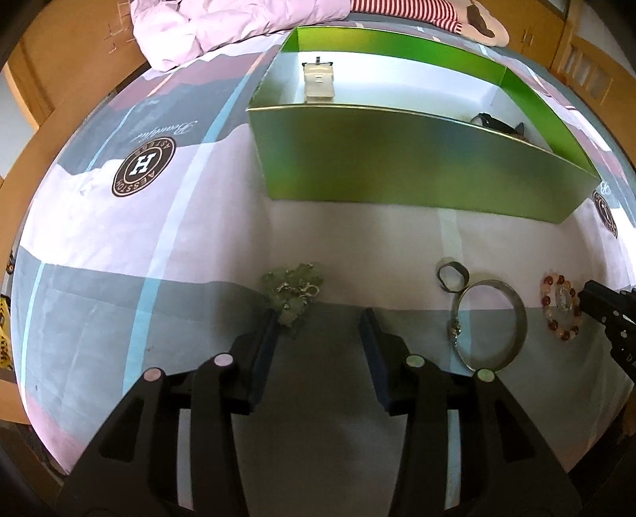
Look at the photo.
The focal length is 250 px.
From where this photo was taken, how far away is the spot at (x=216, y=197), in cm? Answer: 16.0 cm
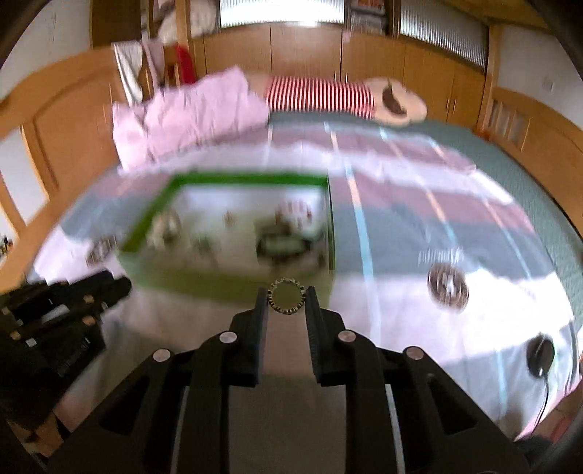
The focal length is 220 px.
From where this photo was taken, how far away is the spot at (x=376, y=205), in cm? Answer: 39.7 cm
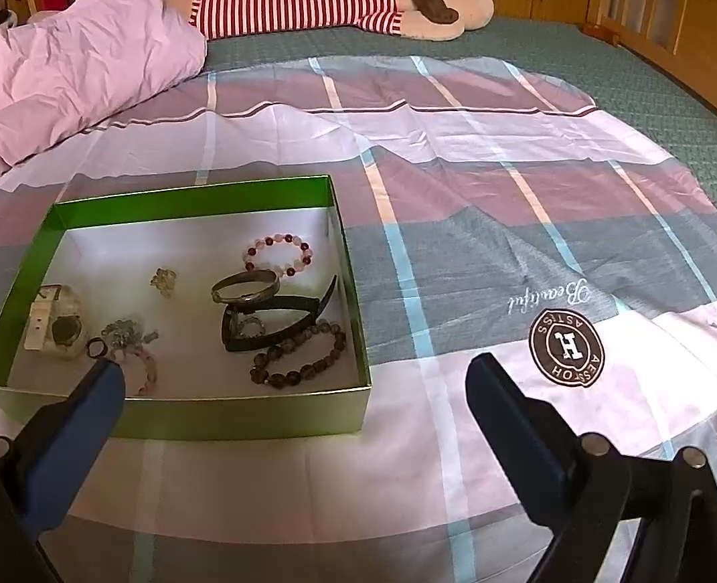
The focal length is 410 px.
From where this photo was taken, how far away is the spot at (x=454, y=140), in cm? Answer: 53.5 cm
